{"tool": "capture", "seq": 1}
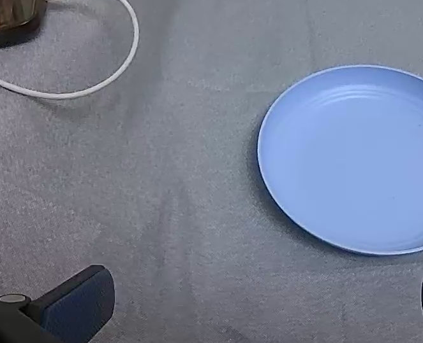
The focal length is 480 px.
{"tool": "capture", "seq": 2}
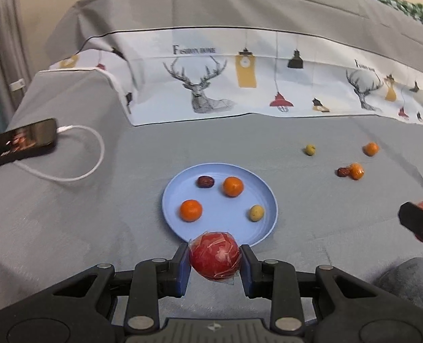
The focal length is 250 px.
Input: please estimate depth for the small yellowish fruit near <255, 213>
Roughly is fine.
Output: 42 centimeters
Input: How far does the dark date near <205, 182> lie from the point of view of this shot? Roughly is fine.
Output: 47 centimeters
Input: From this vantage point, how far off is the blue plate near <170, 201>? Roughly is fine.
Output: 44 centimeters
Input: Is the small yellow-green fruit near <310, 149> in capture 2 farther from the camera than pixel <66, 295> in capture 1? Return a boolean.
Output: true
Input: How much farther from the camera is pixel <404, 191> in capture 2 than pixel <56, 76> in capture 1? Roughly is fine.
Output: 19 centimeters
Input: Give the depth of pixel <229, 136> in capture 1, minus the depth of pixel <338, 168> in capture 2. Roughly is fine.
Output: -13 centimeters
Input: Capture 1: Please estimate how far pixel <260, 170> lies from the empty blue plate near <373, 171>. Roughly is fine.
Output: 10 centimeters
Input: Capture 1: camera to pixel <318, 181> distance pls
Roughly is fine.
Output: 39 centimeters
